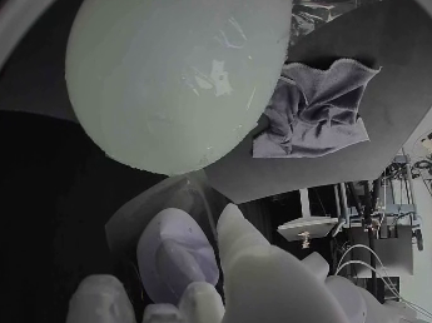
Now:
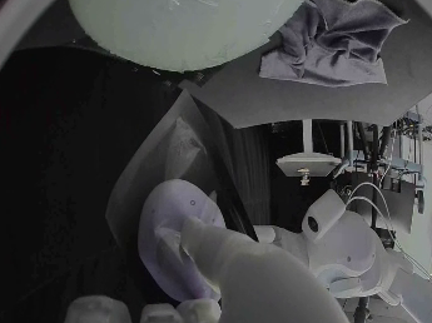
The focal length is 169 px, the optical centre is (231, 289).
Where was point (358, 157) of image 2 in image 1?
[352, 213]
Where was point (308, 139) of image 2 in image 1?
[306, 205]
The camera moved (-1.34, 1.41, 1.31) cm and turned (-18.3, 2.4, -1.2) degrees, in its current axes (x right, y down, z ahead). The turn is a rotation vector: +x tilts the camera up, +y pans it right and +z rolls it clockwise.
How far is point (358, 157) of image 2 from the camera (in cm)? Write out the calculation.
Same point in image 1: (352, 213)
Lens distortion: too large to triangulate
Depth ≈ 87.3 cm
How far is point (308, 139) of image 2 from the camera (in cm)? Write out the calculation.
Same point in image 1: (306, 205)
Lens distortion: too large to triangulate
Depth ≈ 121.2 cm
